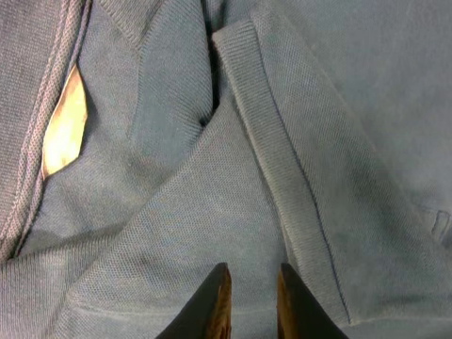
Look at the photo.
How far away from the viewer does the small pale label @ (63,122) sit? A rough figure will do.

approximately 5 inches

Quick check: how far is the folded sleeve hem @ (275,160) from the small pale label @ (63,122)? A rough figure will do.

approximately 4 inches

Estimate the camera's range to the folded sleeve hem @ (275,160). A rough figure will do.

approximately 6 inches

How far does the small pale label @ (63,122) extend at its longest? A rough figure will do.

approximately 2 inches

